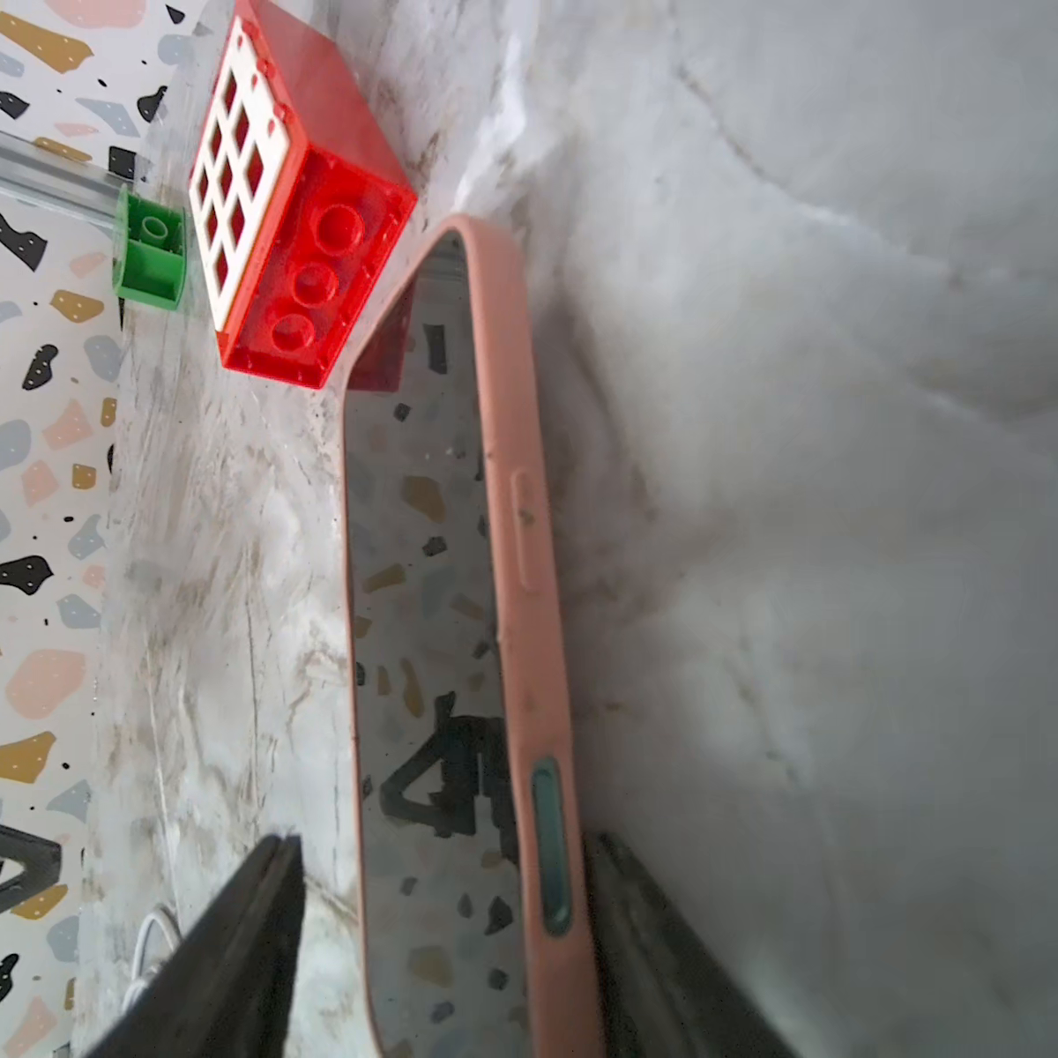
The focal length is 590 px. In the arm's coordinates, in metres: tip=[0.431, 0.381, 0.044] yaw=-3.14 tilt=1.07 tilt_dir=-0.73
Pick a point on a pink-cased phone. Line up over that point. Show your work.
Pink-cased phone: pixel (451, 989)
Where the gripper would land: (540, 837)
Gap right in the picture: about -0.017 m
Gap up in the picture: about -0.028 m
Picture right, in the arm's axes = (cos(yaw), sin(yaw)) = (cos(-3.14), sin(-3.14)) = (-1.000, -0.002)
Picture up, in the arm's axes = (-sin(yaw), cos(yaw)) = (0.002, -1.000)
Move = gap right * picture right + gap up * picture up = -0.017 * (-1.000, -0.002) + (-0.028) * (0.002, -1.000) = (0.017, 0.028) m
New position = tip + move = (0.431, 0.381) + (0.017, 0.028) = (0.448, 0.409) m
Distance to move = sqrt(0.017^2 + 0.028^2) = 0.033 m
Lined up before the move (within 0.02 m)? 0.033 >= 0.02, so no
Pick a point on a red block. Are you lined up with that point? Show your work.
Red block: pixel (305, 200)
Where the gripper would land: (540, 837)
Gap right in the picture: about -0.045 m
Gap up in the picture: about 0.131 m
Picture right, in the arm's axes = (cos(yaw), sin(yaw)) = (cos(-3.14), sin(-3.14)) = (-1.000, -0.002)
Picture up, in the arm's axes = (-sin(yaw), cos(yaw)) = (0.002, -1.000)
Move = gap right * picture right + gap up * picture up = -0.045 * (-1.000, -0.002) + 0.131 * (0.002, -1.000) = (0.045, -0.131) m
New position = tip + move = (0.431, 0.381) + (0.045, -0.131) = (0.476, 0.250) m
Distance to move = sqrt(0.045^2 + (-0.131)^2) = 0.139 m
Lined up (within 0.02 m)? 0.139 >= 0.02, so no
